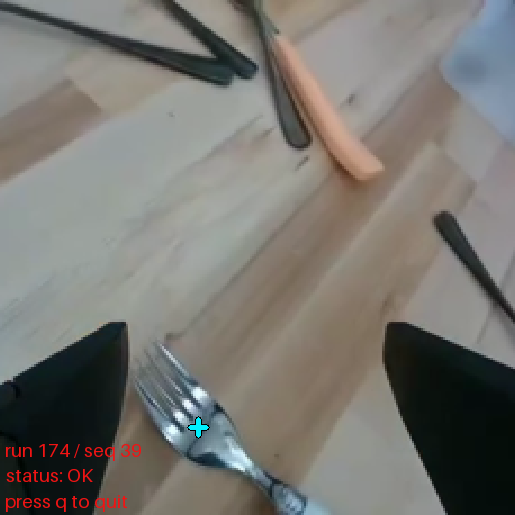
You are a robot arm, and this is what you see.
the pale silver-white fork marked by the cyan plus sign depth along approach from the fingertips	4.9 cm
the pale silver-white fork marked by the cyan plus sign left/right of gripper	left
